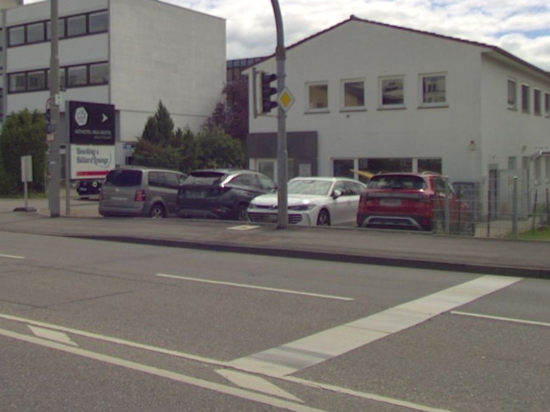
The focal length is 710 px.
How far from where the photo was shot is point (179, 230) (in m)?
15.5

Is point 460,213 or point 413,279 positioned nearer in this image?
point 413,279

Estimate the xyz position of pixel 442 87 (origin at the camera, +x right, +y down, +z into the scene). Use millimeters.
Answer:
(7719, -5416, 34432)

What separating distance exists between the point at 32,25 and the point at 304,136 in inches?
1108

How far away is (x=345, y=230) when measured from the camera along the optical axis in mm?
15154

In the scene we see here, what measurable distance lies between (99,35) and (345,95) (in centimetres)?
2152

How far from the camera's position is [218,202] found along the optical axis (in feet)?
59.0

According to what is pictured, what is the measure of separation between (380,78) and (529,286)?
22.9 metres

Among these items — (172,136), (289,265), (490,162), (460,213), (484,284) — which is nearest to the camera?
(484,284)

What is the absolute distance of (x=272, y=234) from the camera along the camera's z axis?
14.9 m

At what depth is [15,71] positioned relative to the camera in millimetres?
51308

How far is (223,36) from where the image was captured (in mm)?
59135

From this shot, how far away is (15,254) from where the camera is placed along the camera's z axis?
11.9 meters

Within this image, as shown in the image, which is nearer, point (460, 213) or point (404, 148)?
point (460, 213)

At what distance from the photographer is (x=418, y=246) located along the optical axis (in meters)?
12.7

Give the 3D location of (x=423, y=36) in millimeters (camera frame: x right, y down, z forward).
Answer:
(6112, -6920, 30554)

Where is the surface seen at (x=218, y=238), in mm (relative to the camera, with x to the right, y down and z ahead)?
(-1161, 633, 14255)

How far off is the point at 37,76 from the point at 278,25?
44584mm

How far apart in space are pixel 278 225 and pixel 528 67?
23.8m

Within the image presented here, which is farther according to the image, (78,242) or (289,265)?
(78,242)

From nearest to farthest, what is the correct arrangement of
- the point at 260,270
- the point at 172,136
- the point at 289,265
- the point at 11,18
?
1. the point at 260,270
2. the point at 289,265
3. the point at 172,136
4. the point at 11,18

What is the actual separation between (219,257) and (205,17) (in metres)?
47.2

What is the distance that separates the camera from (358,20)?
3186 cm
